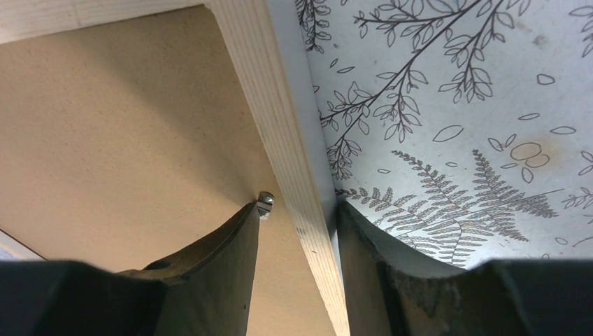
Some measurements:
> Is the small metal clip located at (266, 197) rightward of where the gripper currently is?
No.
